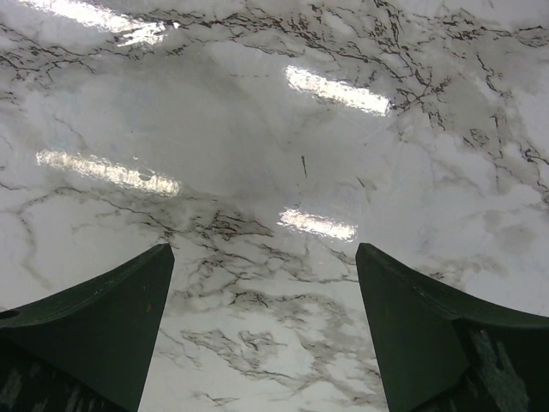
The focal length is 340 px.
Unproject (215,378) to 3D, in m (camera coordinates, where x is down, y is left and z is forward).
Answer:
(0.130, 0.047, 0.255)

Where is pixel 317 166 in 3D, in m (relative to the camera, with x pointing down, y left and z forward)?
(-0.025, -0.025, 0.206)

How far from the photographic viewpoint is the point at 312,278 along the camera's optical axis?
23.0 cm

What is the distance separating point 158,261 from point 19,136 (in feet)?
0.444

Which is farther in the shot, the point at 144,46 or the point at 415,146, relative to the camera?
the point at 415,146

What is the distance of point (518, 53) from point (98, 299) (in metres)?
0.238

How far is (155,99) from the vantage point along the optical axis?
0.190 meters

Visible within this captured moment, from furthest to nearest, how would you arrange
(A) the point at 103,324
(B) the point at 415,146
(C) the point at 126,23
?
(B) the point at 415,146 → (C) the point at 126,23 → (A) the point at 103,324

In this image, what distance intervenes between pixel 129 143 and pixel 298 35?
0.114 meters

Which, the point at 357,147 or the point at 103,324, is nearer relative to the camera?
the point at 103,324

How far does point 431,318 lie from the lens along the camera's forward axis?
7.9cm

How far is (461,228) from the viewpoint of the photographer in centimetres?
22.3

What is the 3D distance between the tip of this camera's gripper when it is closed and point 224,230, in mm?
73

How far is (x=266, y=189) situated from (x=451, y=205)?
4.74 inches

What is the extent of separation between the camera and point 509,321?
0.206 ft

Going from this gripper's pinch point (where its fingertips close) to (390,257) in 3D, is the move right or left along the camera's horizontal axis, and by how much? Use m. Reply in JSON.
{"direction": "right", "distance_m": 0.047}

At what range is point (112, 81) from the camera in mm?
186

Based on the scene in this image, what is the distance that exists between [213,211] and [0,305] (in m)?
0.163

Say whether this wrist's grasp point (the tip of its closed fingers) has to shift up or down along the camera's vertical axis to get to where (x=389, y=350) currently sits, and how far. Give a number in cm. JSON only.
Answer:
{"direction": "down", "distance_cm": 2.7}

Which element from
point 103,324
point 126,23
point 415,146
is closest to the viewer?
point 103,324

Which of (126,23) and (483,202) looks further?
(483,202)

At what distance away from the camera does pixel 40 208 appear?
0.207 meters

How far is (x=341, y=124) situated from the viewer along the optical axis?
0.650ft

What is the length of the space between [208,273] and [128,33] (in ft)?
0.489

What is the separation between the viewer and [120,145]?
19.7cm

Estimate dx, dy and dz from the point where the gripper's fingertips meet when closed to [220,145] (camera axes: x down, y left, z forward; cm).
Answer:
(-5.6, 2.7, 5.0)

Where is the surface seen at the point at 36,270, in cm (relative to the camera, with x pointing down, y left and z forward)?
(4.2, 16.0, 22.1)
